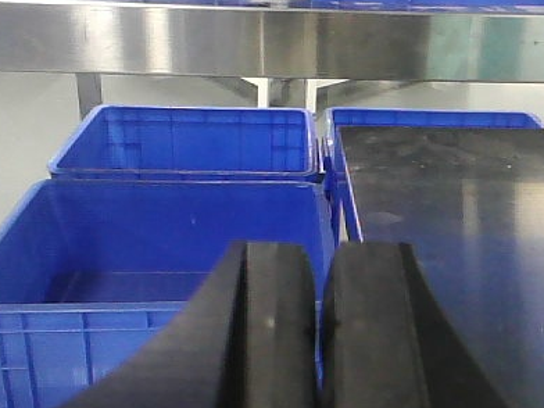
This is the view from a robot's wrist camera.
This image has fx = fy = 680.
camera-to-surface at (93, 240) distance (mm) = 1062
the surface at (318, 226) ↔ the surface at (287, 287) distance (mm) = 964
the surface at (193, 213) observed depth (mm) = 1070
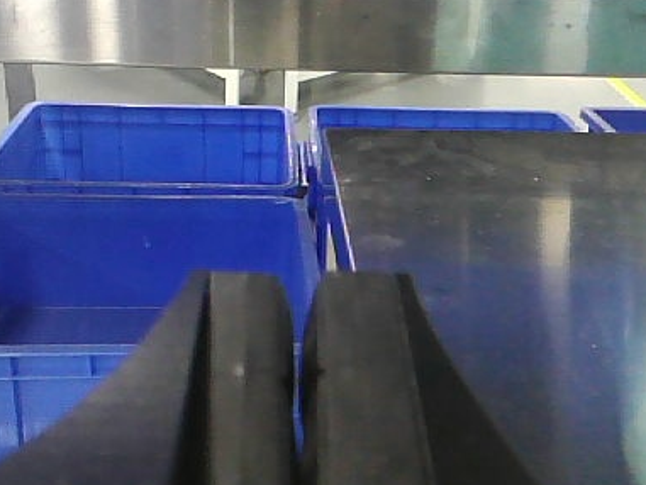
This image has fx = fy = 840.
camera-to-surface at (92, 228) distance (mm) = 1029
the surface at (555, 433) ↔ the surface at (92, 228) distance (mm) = 793
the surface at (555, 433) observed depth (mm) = 334
